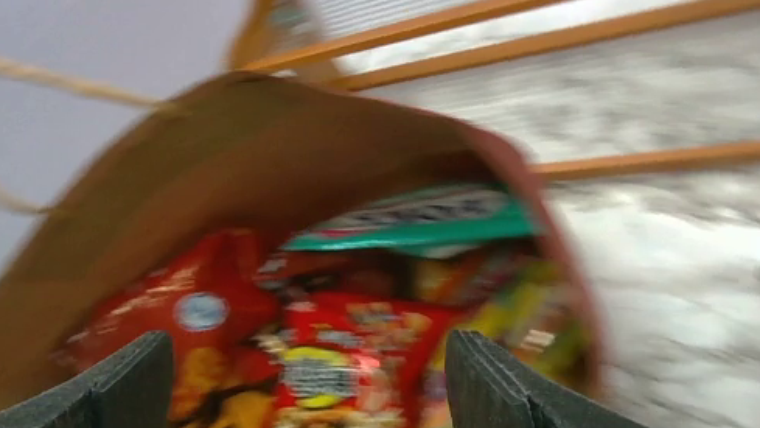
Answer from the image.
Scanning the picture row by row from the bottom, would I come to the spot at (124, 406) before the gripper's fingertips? Yes.
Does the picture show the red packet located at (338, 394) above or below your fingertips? Below.
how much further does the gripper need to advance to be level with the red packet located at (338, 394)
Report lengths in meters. 0.088 m.
